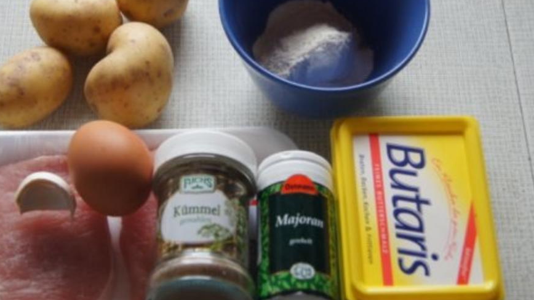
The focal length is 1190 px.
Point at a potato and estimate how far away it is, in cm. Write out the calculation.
Location: (132, 76)
Edge pixels: (115, 120), (151, 26)
Span in pixels = sqrt((151 - 115)^2 + (120 - 26)^2) = 101 px
Actual span ≈ 6.4 cm
Depth = focal length * actual span / span in pixels = 1190 * 6.4 / 101 = 75.4 cm
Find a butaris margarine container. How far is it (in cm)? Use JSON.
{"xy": [414, 222], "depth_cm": 69.3}
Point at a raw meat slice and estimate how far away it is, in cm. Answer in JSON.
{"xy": [142, 269], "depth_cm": 72.0}
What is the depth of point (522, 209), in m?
0.757
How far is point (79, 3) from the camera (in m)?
0.768
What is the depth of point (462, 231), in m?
0.689
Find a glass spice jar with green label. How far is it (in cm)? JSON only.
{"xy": [202, 232], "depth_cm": 67.0}
